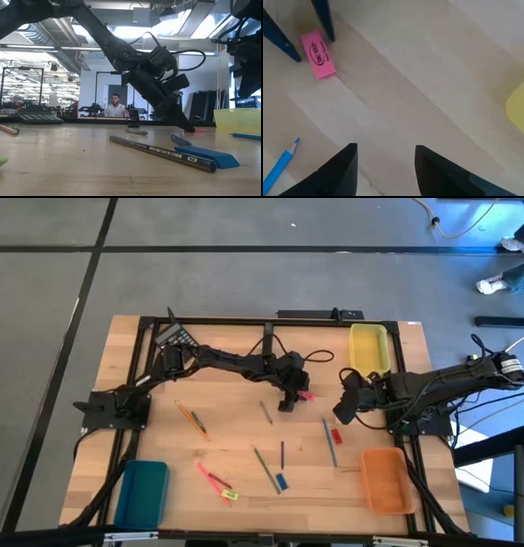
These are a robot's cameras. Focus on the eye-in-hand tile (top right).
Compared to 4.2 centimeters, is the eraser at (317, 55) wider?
no
